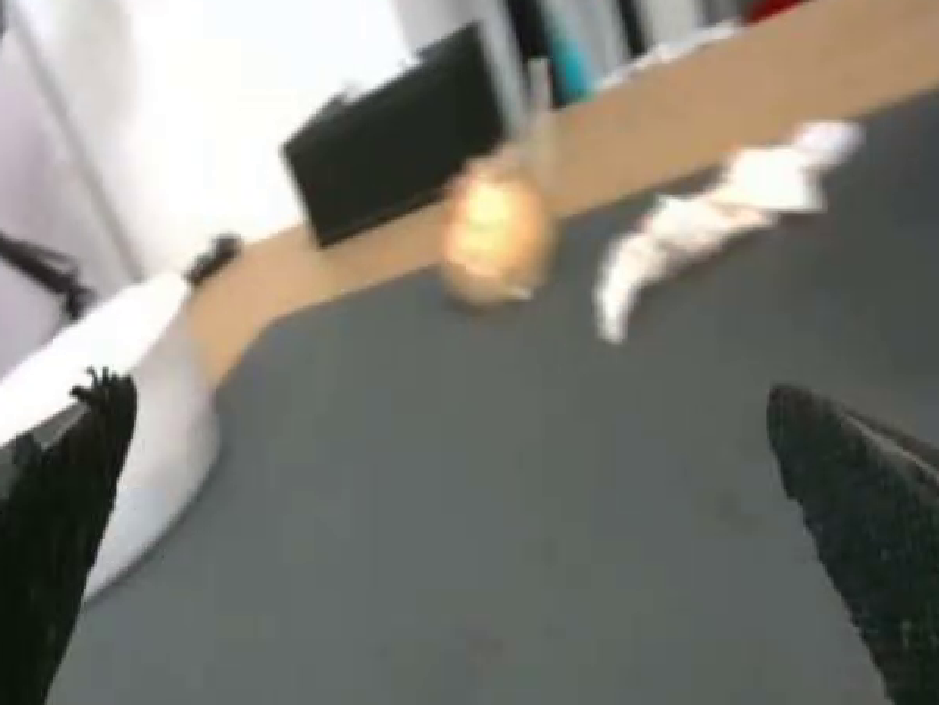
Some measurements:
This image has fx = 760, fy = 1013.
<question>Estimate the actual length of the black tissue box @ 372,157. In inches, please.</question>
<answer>8.4 inches</answer>
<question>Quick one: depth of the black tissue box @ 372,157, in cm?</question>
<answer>76.1 centimeters</answer>
